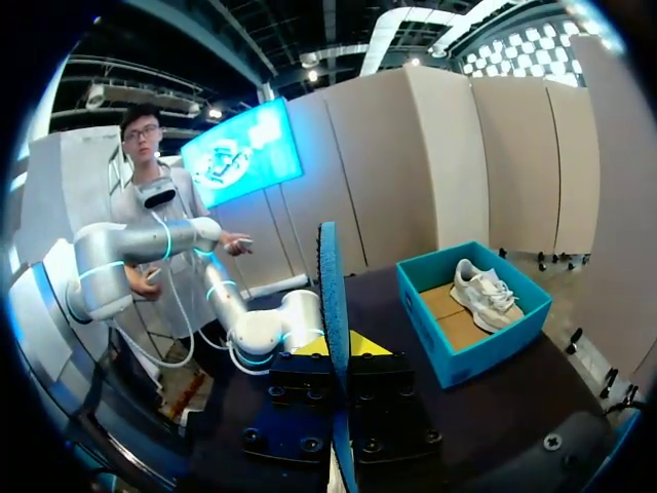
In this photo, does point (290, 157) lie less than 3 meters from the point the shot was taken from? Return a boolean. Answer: true
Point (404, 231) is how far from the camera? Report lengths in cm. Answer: 176.0
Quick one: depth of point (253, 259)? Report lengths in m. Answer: 2.173
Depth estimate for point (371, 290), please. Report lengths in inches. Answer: 31.2
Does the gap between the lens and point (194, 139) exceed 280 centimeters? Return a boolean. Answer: false
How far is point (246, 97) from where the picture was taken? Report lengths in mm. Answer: 3732
